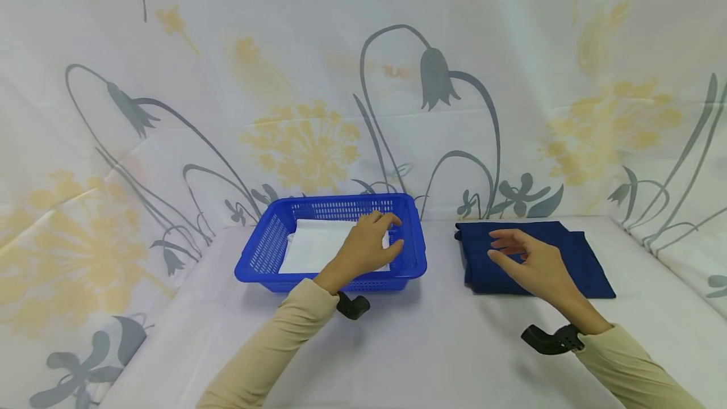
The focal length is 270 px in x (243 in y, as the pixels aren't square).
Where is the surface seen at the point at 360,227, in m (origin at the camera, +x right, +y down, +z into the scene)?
(-0.001, 0.039, 0.443)

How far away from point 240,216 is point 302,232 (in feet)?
0.681

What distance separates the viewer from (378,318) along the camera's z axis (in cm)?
50.7

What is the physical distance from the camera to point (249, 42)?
0.471 meters

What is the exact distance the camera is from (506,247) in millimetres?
459

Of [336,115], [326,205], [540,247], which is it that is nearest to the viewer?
[540,247]

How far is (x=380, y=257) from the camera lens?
1.319ft

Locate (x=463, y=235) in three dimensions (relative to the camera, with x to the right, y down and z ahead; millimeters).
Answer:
(232, 77, 618)

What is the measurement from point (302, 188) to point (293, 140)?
14.0 centimetres

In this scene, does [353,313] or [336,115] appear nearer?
[353,313]

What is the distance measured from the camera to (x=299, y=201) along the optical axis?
70.6 cm

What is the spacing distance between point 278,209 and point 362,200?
0.209m

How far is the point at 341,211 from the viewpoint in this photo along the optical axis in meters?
0.703

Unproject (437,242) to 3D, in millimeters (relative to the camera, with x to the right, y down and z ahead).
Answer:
(184, 100, 654)

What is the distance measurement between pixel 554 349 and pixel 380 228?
10.97 inches

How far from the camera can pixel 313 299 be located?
0.353 m

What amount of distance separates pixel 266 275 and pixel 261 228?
4.79 inches

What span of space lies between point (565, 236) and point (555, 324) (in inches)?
8.91

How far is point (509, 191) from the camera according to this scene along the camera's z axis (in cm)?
65.1

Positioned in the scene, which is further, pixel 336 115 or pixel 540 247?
pixel 336 115

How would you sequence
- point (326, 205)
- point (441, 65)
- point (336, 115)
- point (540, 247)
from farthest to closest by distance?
point (326, 205), point (336, 115), point (441, 65), point (540, 247)

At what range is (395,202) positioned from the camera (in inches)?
27.09

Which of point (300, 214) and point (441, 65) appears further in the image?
point (300, 214)
